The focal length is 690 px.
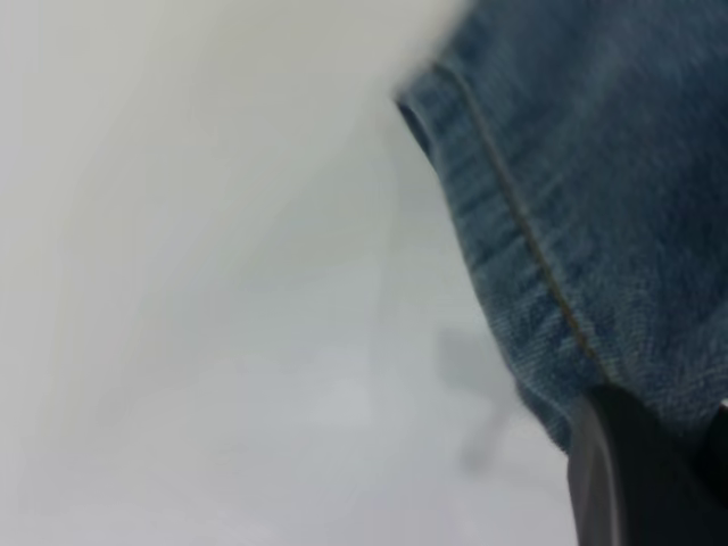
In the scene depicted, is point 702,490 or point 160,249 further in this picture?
point 160,249

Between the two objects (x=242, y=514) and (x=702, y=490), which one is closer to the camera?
(x=702, y=490)

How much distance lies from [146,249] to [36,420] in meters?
0.092

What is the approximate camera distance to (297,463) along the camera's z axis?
26.4 centimetres

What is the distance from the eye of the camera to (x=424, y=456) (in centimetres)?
24.8

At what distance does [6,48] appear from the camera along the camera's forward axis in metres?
0.292

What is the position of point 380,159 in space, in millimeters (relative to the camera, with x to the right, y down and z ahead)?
(3, -43, 246)

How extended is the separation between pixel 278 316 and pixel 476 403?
80 millimetres

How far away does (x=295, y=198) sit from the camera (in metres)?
0.257

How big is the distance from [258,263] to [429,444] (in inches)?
3.61

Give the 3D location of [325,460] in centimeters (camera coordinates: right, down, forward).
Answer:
(-1.7, 6.7, 26.0)

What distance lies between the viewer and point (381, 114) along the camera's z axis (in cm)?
24.5

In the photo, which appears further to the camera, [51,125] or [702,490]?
[51,125]

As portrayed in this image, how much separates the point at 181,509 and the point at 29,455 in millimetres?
76

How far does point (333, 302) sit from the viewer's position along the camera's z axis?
0.255 m

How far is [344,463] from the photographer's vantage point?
258mm

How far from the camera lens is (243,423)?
0.884 ft

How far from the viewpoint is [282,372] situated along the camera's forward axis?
263 millimetres

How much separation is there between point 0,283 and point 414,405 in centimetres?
18.6

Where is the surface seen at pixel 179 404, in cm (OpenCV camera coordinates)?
(-7.6, 4.9, 27.8)

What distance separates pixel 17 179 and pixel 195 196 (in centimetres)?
8.4
